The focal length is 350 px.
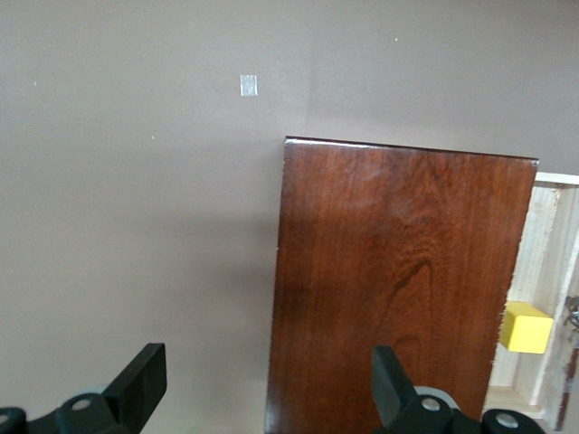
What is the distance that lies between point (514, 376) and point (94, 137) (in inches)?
28.38

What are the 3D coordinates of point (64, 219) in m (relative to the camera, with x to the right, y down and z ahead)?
(-0.367, -0.003, 0.560)

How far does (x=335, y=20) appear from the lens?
0.508m

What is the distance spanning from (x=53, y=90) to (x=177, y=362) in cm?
48.1

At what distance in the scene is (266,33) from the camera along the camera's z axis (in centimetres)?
50.9

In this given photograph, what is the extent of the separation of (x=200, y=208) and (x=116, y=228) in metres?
0.142

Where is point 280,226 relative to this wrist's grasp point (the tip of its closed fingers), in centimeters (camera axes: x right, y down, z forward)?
(-0.2, -5.7, 19.0)

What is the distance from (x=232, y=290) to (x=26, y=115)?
0.414 meters

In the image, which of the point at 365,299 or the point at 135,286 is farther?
the point at 135,286

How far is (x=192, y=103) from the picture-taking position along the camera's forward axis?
527mm

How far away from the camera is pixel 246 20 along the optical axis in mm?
504

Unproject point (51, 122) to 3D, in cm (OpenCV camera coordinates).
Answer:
(-36.6, -15.0, 52.8)

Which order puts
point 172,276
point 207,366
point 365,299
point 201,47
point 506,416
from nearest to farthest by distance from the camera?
point 506,416, point 365,299, point 201,47, point 172,276, point 207,366

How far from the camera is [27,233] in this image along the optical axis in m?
0.564

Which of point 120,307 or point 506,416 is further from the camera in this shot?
point 120,307

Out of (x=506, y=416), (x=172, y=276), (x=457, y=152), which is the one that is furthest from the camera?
(x=172, y=276)

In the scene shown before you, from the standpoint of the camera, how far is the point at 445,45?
52.0 centimetres

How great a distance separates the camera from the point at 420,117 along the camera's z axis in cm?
54.2

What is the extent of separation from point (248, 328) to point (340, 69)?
0.449 metres

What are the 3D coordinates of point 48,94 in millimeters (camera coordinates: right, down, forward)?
(-364, -189, 519)

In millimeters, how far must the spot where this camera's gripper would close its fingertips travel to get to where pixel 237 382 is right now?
528

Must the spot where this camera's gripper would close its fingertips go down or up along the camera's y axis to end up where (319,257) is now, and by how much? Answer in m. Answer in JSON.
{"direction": "up", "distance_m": 0.025}

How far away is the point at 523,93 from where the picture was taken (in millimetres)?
538

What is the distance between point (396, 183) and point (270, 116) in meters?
0.262

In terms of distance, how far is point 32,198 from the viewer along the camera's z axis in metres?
0.552

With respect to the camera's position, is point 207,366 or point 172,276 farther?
point 207,366

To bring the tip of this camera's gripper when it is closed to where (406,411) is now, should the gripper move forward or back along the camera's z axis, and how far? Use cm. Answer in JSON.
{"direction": "back", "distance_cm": 6.3}
